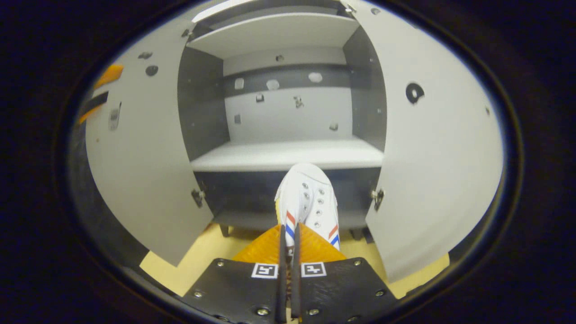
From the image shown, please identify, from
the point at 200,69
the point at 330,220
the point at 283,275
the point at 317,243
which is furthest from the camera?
the point at 200,69

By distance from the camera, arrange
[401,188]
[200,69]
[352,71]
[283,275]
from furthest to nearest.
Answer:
[352,71]
[200,69]
[401,188]
[283,275]

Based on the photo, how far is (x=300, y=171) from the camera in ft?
0.57

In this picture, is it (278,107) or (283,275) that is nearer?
(283,275)

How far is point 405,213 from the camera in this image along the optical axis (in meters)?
0.17

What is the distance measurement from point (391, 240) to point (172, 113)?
1.855 feet

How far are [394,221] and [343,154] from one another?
207mm

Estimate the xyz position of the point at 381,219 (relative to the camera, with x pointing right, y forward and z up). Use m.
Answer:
(0.209, 0.257, -0.138)

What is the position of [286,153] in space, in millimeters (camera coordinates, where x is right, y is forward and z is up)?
(-6, 351, 32)

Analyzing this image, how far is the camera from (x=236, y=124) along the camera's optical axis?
531mm

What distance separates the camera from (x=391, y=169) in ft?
0.77

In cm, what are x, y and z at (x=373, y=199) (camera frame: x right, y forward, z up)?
(20.3, 29.4, -9.3)

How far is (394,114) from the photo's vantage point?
8.00 inches

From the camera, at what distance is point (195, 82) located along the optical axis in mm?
302

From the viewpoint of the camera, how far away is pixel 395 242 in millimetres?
181

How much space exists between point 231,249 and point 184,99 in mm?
529

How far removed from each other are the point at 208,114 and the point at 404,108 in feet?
1.71

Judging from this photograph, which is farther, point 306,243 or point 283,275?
point 306,243

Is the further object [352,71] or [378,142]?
[352,71]

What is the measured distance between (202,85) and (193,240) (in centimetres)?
51.9

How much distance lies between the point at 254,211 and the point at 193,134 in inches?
12.32

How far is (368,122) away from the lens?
0.35 m

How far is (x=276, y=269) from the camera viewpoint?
0.06m
